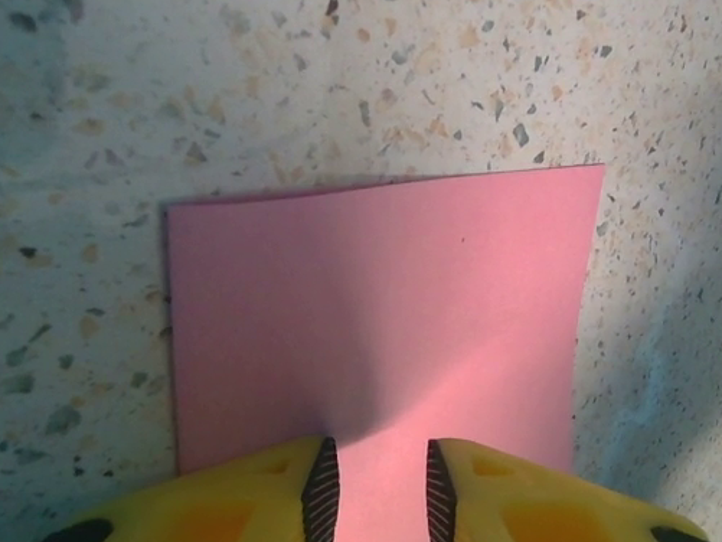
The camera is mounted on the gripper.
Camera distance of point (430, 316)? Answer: Approximately 100 mm
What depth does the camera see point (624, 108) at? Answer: Approximately 119 mm
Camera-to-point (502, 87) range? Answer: Approximately 94 mm
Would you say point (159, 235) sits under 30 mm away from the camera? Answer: No
